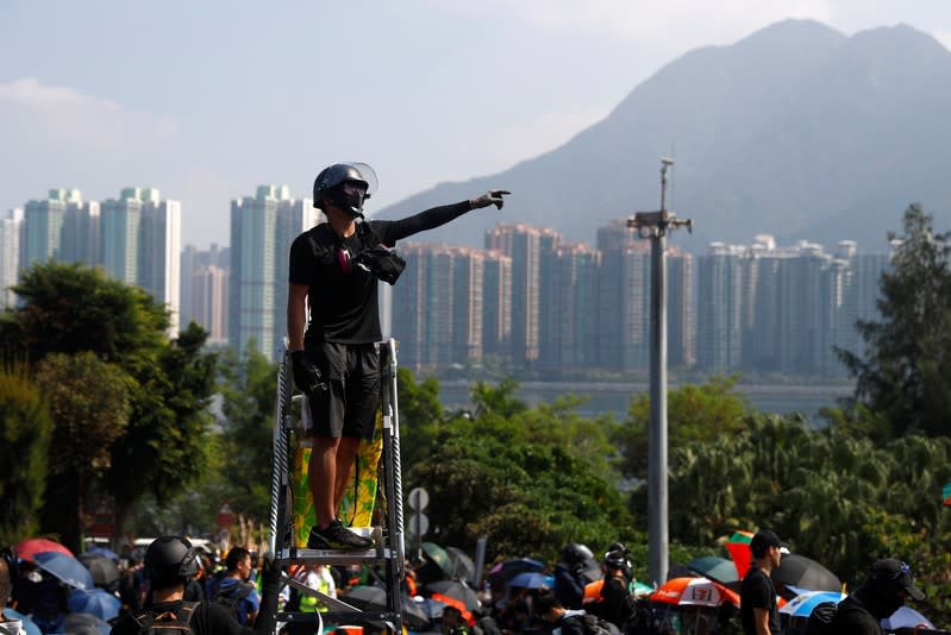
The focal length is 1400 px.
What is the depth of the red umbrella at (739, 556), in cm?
1103.9
